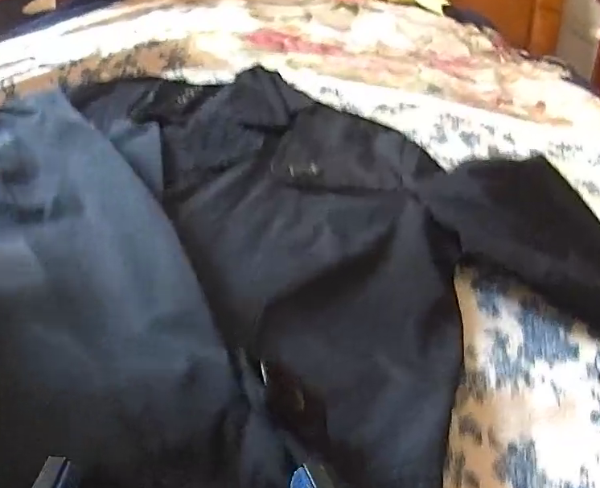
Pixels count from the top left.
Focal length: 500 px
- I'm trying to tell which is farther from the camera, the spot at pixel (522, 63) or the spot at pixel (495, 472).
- The spot at pixel (522, 63).
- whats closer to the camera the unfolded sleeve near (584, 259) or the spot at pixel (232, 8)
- The unfolded sleeve near (584, 259).
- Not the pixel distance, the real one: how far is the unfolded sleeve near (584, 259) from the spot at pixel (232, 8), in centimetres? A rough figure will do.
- 123 cm.
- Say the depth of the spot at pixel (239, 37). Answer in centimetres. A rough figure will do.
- 96 cm.
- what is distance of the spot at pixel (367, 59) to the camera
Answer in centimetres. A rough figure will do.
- 93 cm.
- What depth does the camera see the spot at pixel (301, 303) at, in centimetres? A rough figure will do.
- 24 cm.
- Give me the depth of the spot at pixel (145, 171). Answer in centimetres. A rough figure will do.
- 36 cm.
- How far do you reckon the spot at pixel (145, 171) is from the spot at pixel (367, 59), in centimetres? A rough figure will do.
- 70 cm.
